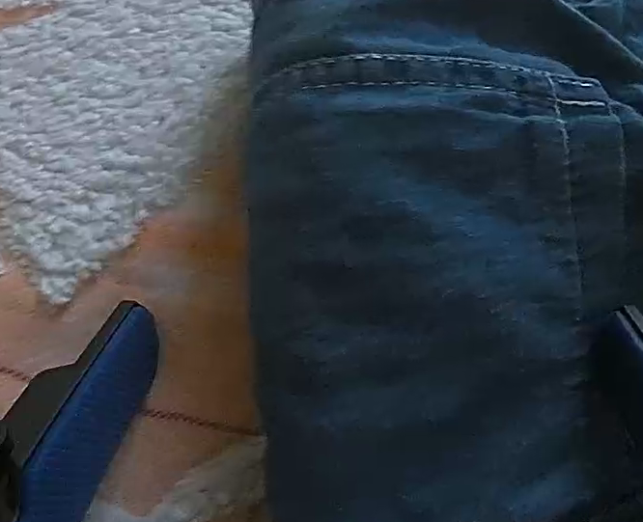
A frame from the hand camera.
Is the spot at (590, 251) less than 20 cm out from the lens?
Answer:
yes
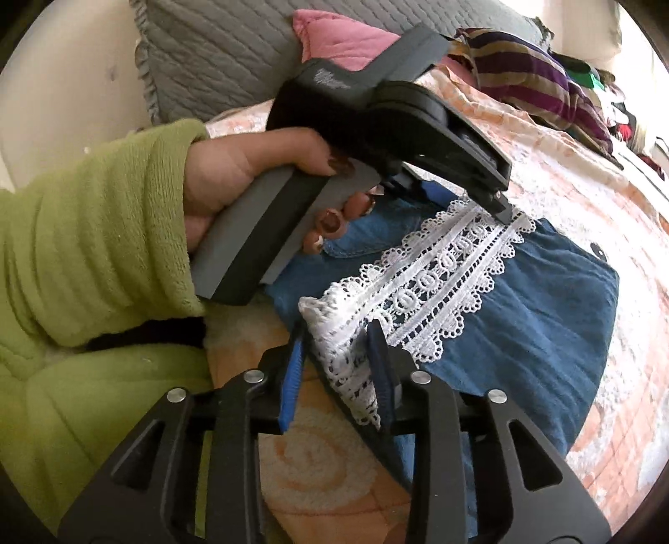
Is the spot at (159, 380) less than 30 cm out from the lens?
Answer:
yes
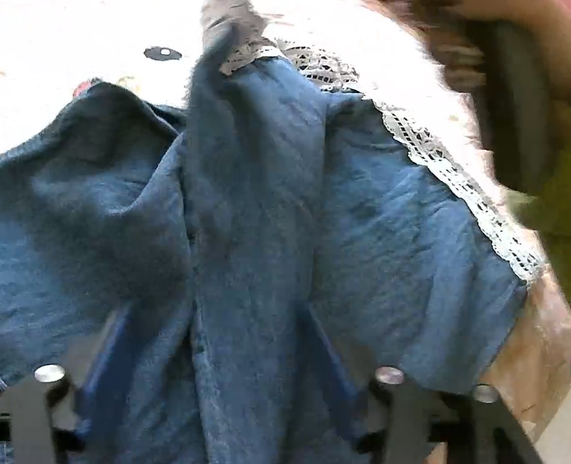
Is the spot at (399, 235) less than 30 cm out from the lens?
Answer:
yes
